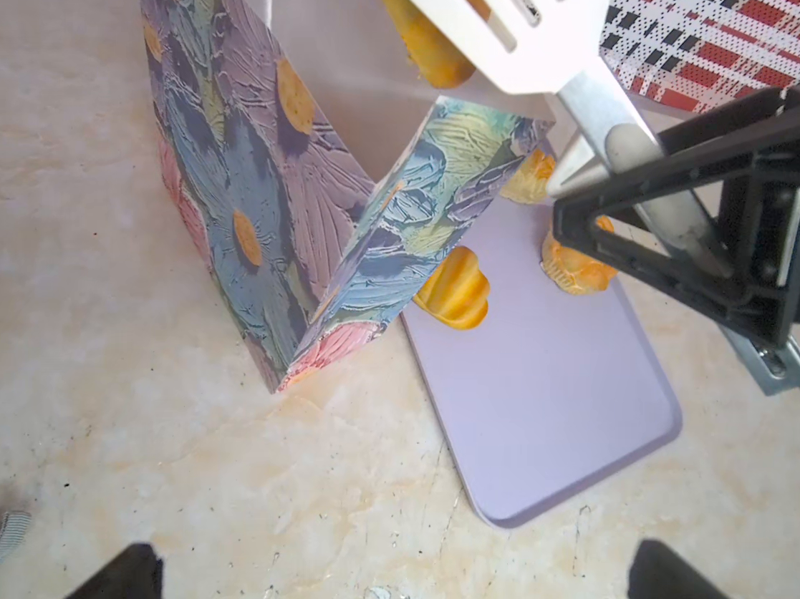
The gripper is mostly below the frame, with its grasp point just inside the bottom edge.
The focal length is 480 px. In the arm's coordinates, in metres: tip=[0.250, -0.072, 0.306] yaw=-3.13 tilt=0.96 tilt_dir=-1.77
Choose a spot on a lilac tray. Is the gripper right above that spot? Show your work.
Lilac tray: at (553, 401)
Where the gripper would land: (269, 563)
Error right in the image ≈ 0.259 m
Error up in the image ≈ 0.129 m
Image right, in the arm's axes = (cos(yaw), sin(yaw)) = (cos(-3.13), sin(-3.13)) = (-1.000, -0.012)
Image up, in the arm's axes = (-sin(yaw), cos(yaw)) = (0.012, -1.000)
Move = error right * image right + error up * image up = 0.259 * (-1.000, -0.012) + 0.129 * (0.012, -1.000) = (-0.257, -0.132) m
New position = tip + move = (0.250, -0.072) + (-0.257, -0.132) = (-0.007, -0.204) m
Length of the move = sqrt((-0.257)^2 + (-0.132)^2) = 0.289 m
Lined up (within 0.02 m)? 0.289 >= 0.02, so no
